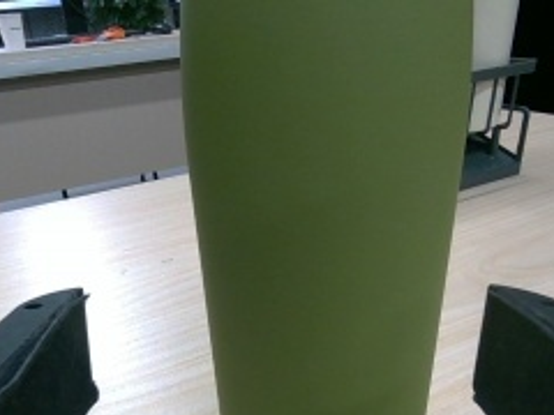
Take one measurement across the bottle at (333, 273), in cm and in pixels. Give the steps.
True span ≈ 6.5 cm
Opposite edges: (204, 273), (446, 273)
Span in the image = 446 - 204 = 242 px
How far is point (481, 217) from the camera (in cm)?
41.3
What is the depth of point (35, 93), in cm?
146.6
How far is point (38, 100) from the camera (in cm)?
147.6
